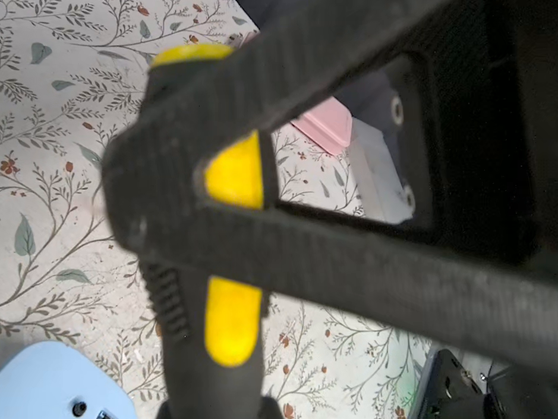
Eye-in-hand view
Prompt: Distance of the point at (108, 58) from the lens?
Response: 40.4 cm

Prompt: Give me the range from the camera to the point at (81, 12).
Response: 40.9 cm

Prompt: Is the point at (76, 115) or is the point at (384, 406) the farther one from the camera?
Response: the point at (384, 406)

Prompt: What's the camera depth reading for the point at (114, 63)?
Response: 40.6 cm

